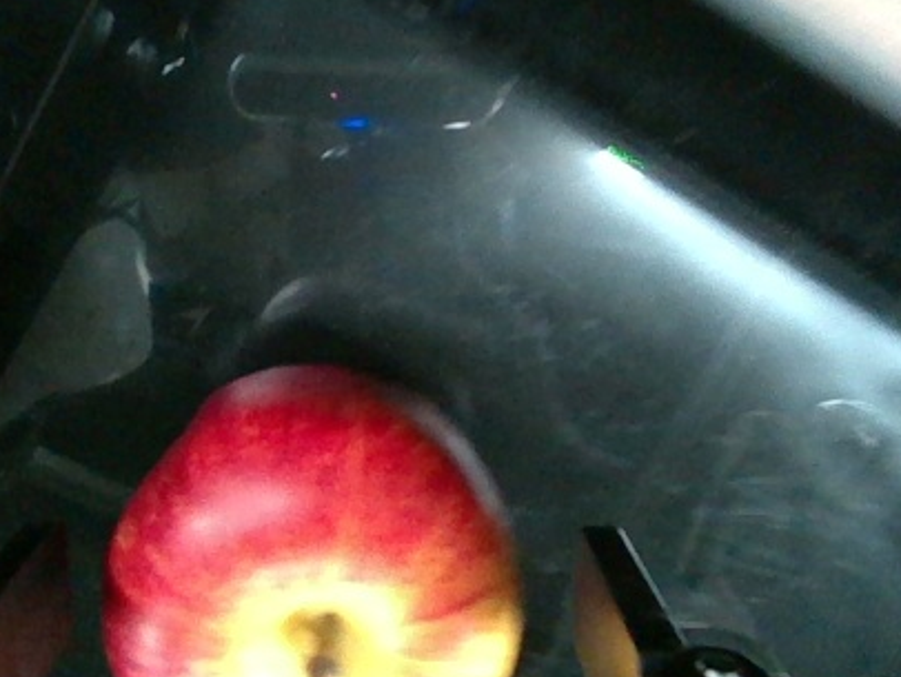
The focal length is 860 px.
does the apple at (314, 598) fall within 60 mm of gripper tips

yes

